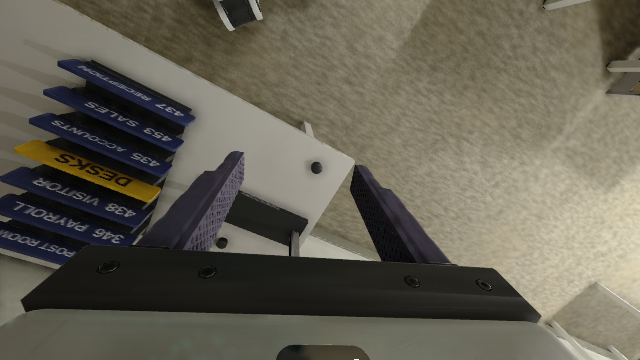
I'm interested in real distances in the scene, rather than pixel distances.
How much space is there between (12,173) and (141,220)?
0.22 meters

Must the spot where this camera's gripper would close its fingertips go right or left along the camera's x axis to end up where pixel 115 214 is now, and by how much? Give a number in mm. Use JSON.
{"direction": "left", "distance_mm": 375}

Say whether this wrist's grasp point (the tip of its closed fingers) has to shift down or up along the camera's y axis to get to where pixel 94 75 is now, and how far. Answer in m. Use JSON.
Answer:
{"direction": "up", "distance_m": 0.181}

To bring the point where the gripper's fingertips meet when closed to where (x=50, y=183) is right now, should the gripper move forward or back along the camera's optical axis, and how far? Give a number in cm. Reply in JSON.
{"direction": "forward", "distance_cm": 25.4}

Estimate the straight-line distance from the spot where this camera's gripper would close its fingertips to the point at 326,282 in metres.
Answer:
0.14

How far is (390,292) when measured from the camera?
0.07 m

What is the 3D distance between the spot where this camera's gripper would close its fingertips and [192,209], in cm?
10.6

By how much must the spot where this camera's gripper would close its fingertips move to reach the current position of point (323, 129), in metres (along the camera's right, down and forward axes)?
(0.035, -0.261, 1.122)

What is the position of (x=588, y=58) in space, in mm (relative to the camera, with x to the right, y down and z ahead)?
(1403, -635, 1311)

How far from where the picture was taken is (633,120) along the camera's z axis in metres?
1.48

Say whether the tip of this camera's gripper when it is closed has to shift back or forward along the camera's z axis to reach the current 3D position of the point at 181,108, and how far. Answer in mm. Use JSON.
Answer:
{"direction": "forward", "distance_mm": 304}

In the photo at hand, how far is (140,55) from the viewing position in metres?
0.48

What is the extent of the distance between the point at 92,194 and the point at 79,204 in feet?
0.11

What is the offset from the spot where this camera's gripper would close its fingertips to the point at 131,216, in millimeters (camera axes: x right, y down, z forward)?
(-354, 78, 286)

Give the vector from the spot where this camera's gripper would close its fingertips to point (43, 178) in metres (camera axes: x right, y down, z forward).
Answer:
(-0.493, 0.004, 0.255)

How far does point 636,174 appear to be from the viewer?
5.384 feet

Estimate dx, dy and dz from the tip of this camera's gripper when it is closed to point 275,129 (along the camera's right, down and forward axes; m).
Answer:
(-0.083, -0.107, 0.356)

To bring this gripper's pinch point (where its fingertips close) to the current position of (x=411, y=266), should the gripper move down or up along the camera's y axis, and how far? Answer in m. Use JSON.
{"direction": "down", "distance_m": 0.035}

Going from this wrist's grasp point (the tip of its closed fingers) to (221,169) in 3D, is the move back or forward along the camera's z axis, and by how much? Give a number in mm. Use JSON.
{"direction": "back", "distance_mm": 50}

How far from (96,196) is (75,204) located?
36 millimetres
